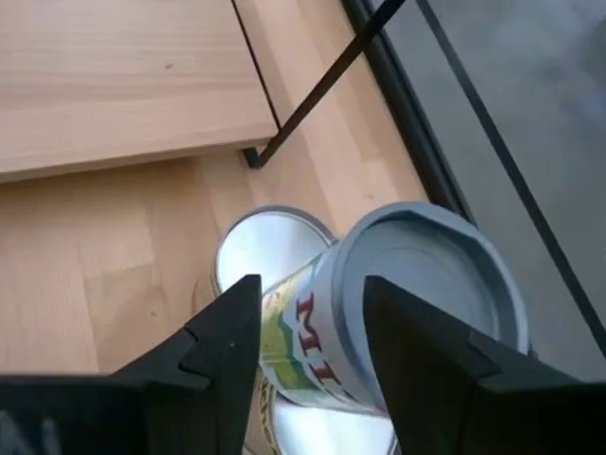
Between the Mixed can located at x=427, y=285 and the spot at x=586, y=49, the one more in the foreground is the Mixed can located at x=427, y=285.
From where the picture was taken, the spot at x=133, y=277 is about 26.5 cm away.
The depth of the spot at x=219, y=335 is 6.8 cm.
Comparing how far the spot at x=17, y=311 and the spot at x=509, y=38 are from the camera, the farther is the spot at x=509, y=38.
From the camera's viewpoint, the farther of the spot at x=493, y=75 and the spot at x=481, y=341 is the spot at x=493, y=75.
